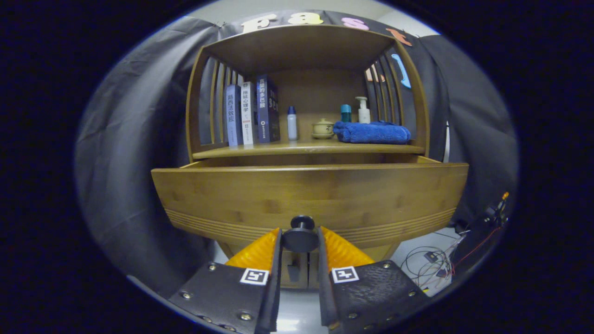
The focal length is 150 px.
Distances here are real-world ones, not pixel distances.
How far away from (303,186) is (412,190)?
0.132 meters

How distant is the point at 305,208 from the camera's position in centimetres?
15.4

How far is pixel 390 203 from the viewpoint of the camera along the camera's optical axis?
15.0 cm

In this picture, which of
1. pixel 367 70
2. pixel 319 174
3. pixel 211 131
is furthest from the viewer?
pixel 367 70

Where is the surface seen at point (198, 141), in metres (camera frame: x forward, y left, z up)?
(0.311, 0.253, 0.090)

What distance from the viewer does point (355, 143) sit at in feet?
1.053

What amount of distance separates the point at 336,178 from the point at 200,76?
44.2 centimetres

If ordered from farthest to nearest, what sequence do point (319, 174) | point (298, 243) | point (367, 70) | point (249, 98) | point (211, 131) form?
point (367, 70), point (249, 98), point (211, 131), point (319, 174), point (298, 243)

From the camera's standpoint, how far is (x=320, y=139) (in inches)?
20.28

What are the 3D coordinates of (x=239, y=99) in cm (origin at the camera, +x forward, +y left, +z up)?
(42.9, 20.6, 28.7)

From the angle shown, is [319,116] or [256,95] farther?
[319,116]

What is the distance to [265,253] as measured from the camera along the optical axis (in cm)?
9.4

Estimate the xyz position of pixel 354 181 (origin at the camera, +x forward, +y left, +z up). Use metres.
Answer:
(0.145, -0.054, -0.009)

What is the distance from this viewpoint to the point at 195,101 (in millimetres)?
267

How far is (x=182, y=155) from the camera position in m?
0.593

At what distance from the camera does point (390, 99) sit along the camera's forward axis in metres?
0.358

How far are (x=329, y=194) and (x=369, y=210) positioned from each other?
53mm

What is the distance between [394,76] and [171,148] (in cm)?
94.3

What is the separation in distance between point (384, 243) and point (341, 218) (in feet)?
0.279

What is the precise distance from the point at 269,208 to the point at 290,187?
3.5 cm

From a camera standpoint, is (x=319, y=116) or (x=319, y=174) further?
(x=319, y=116)

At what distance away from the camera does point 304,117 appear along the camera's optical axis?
1.934 feet

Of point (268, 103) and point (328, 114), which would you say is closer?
point (268, 103)
